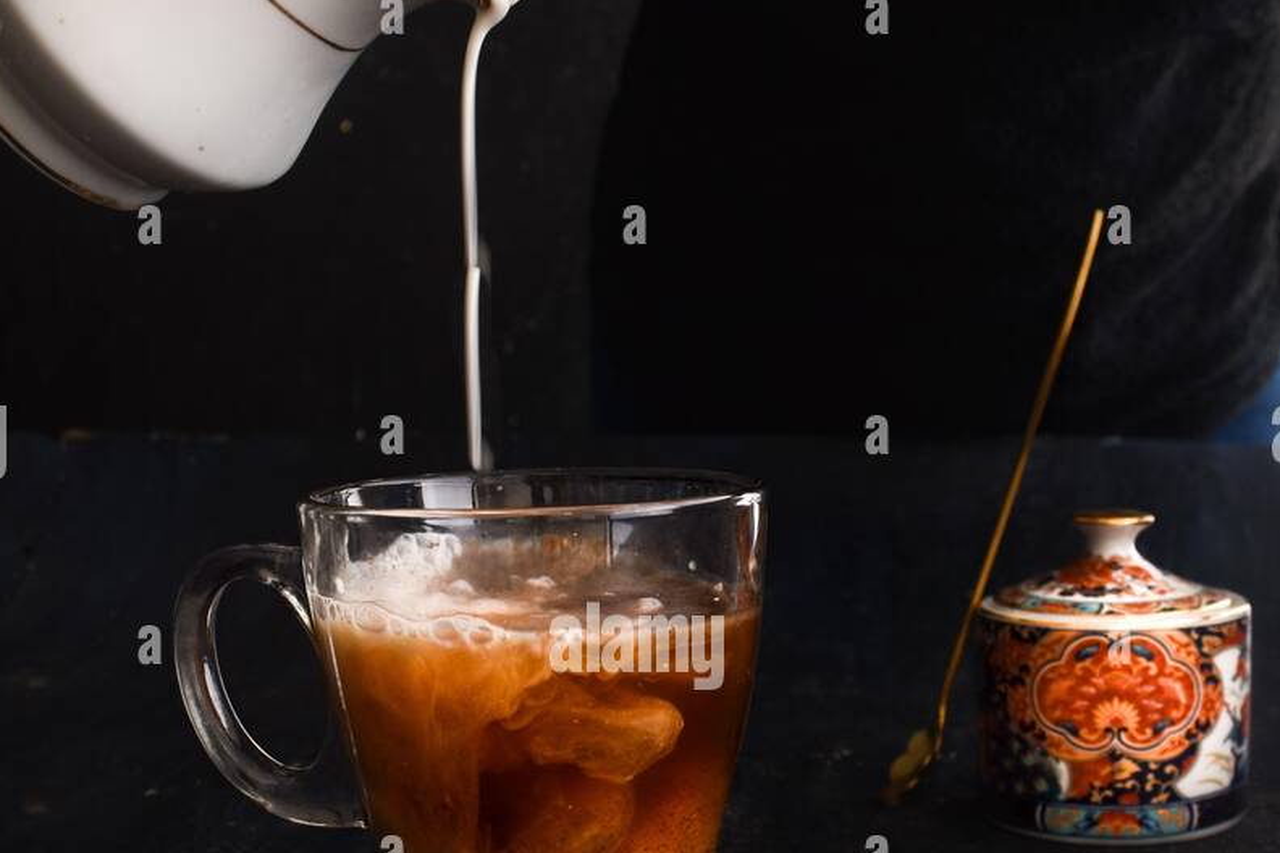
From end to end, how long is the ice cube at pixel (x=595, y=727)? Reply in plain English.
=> About 2.9 cm.
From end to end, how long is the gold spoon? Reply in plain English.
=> About 14.4 cm.
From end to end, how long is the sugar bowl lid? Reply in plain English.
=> About 5.9 cm.
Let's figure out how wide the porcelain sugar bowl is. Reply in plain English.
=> About 5.9 cm across.
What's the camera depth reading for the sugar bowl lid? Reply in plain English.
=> Its depth is about 67.0 cm.
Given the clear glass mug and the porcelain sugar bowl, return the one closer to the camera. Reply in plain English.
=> Going with the clear glass mug.
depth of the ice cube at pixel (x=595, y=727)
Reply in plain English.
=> Close to 50.2 cm.
